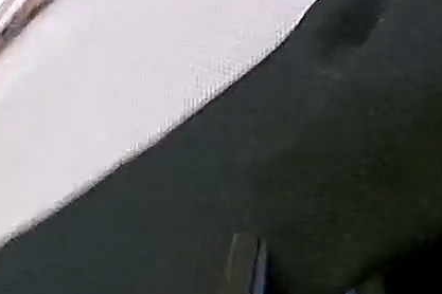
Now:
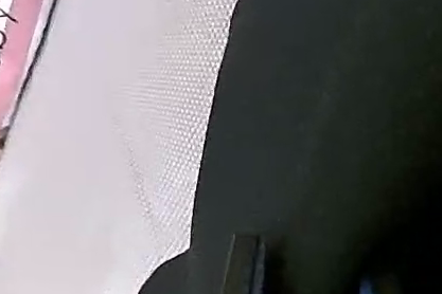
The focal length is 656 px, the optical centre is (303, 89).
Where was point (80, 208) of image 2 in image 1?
[232, 25]
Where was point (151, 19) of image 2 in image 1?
out of view
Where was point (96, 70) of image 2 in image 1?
out of view
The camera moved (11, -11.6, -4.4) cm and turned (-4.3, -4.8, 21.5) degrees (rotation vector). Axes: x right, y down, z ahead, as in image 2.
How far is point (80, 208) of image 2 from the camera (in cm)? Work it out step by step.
In image 1: (232, 25)
Lens distortion: too large to triangulate
Depth ≈ 36.7 cm
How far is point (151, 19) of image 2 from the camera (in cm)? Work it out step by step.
In image 1: out of view, so can't triangulate
Depth ≈ 31.0 cm
